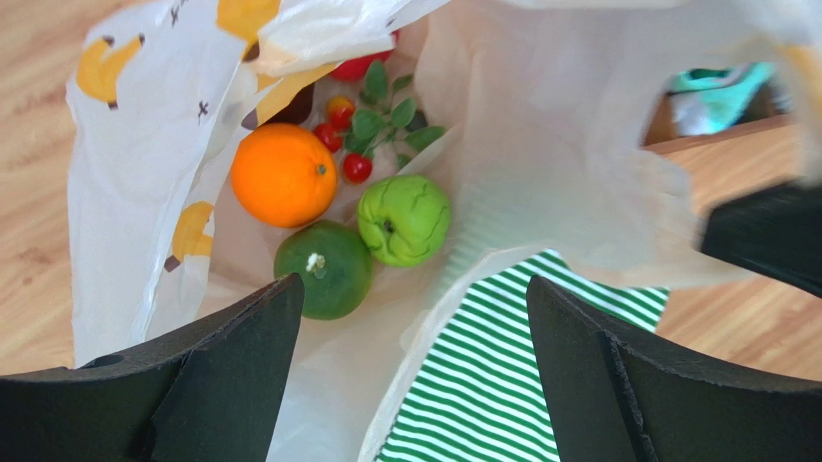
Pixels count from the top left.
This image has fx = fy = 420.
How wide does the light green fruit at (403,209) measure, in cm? Close to 6.6 cm.
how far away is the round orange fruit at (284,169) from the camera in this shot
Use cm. Estimated at 27.9 cm.
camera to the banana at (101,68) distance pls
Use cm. 23.8 cm.
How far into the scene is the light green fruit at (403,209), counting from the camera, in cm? It's 28.8 cm away.
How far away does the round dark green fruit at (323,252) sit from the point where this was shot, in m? Its depth is about 0.293 m.
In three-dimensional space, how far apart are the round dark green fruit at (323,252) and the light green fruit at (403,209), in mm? They're about 64 mm apart.
